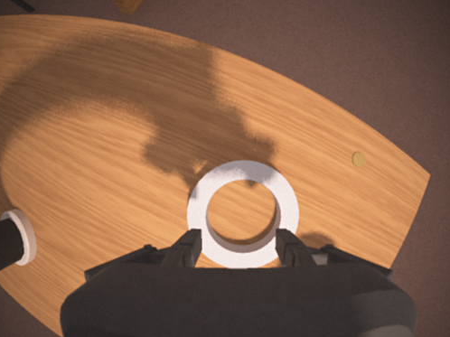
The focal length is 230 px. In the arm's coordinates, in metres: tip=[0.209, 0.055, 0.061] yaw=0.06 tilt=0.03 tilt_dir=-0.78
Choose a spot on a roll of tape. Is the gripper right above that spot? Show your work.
Roll of tape: at (224, 248)
Going straight down, the gripper lands at: (236, 211)
Gap right in the picture ~ -0.013 m
Gap up in the picture ~ -0.034 m
Picture right, in the arm's axes = (cos(yaw), sin(yaw)) = (cos(0.06), sin(0.06)) = (0.998, 0.060)
Picture up, in the arm's axes = (-sin(yaw), cos(yaw)) = (-0.060, 0.998)
Move = gap right * picture right + gap up * picture up = -0.013 * (0.998, 0.060) + (-0.034) * (-0.060, 0.998) = (-0.011, -0.035) m
Target = tip + move = (0.209, 0.055) + (-0.011, -0.035) = (0.198, 0.020) m
Distance to move = sqrt((-0.011)**2 + (-0.035)**2) = 0.037 m
Lined up (within 0.02 m)? 0.037 >= 0.02, so no
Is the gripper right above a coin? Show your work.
Coin: at (359, 159)
Going straight down, the gripper lands at: (236, 211)
Gap right in the picture ~ 0.145 m
Gap up in the picture ~ 0.059 m
Picture right, in the arm's axes = (cos(yaw), sin(yaw)) = (cos(0.06), sin(0.06)) = (0.998, 0.060)
Picture up, in the arm's axes = (-sin(yaw), cos(yaw)) = (-0.060, 0.998)
Move = gap right * picture right + gap up * picture up = 0.145 * (0.998, 0.060) + 0.059 * (-0.060, 0.998) = (0.141, 0.068) m
Target = tip + move = (0.209, 0.055) + (0.141, 0.068) = (0.350, 0.123) m
Distance to move = sqrt(0.141**2 + 0.068**2) = 0.157 m
Lined up (within 0.02 m)? 0.157 >= 0.02, so no
